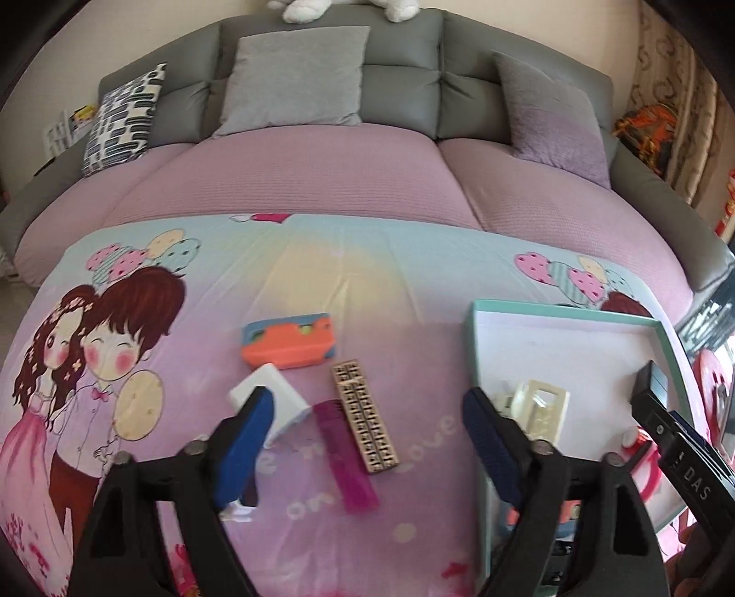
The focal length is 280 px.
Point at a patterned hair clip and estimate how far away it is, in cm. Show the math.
Pixel: (365, 416)
Opposite edges: (348, 422), (377, 410)
Size in the image = √((377 - 348)² + (422 - 410)²) = 31 px
Physical size ≈ 2.0 cm
Distance = focal length · physical size / size in the image = 280 · 2.0 / 31 = 18.1 cm
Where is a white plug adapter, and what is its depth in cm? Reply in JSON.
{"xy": [287, 397], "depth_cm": 17.1}
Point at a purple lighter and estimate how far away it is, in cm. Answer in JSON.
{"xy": [345, 455], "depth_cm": 16.4}
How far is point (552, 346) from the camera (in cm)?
21.8
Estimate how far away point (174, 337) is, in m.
0.208
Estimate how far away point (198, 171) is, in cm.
43.9
